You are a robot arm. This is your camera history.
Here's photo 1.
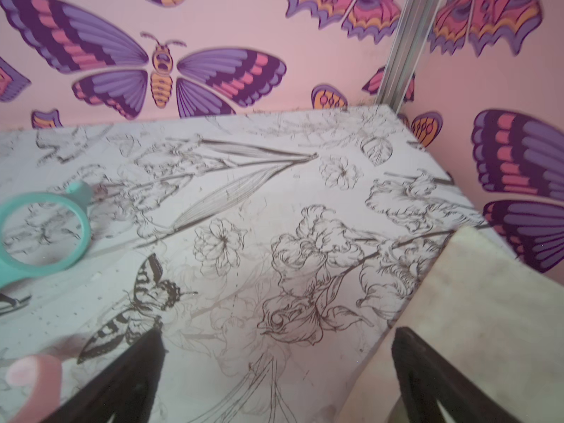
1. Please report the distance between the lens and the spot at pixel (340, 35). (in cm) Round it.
Roughly 39 centimetres from the viewpoint.
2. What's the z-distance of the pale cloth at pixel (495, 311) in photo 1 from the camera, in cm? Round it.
The depth is 20 centimetres.
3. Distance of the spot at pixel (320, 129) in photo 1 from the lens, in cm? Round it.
38 centimetres or so.
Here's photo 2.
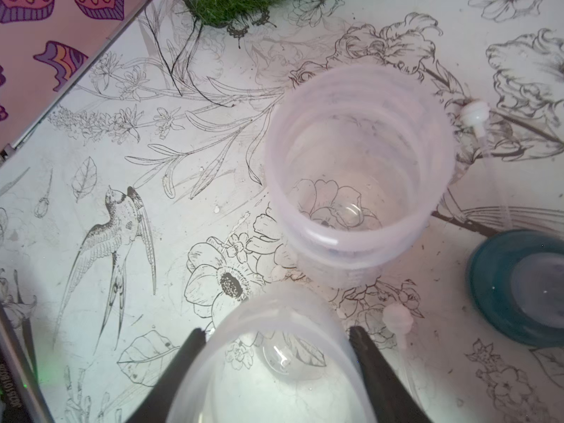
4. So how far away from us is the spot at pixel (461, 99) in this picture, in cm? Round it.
Roughly 20 centimetres from the viewpoint.
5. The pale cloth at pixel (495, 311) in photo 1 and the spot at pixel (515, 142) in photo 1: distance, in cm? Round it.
The distance is about 18 centimetres.
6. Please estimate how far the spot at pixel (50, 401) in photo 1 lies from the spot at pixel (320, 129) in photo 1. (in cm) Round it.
Close to 39 centimetres.
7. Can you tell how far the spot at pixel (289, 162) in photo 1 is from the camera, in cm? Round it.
Around 33 centimetres.
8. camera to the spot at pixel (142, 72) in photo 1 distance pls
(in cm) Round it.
Maybe 37 centimetres.
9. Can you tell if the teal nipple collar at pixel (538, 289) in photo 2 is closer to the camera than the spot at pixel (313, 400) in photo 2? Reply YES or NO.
YES
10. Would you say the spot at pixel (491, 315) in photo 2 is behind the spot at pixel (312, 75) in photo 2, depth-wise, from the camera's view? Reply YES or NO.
NO
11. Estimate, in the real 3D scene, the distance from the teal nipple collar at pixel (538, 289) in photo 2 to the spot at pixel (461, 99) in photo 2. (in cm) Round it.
They're about 15 centimetres apart.
